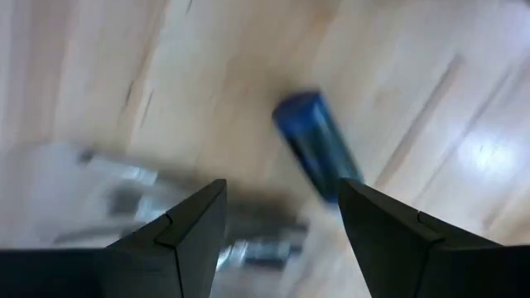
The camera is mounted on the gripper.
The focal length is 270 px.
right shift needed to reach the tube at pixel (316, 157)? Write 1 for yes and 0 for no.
1
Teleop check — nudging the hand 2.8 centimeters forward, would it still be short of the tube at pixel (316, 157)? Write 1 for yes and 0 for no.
1
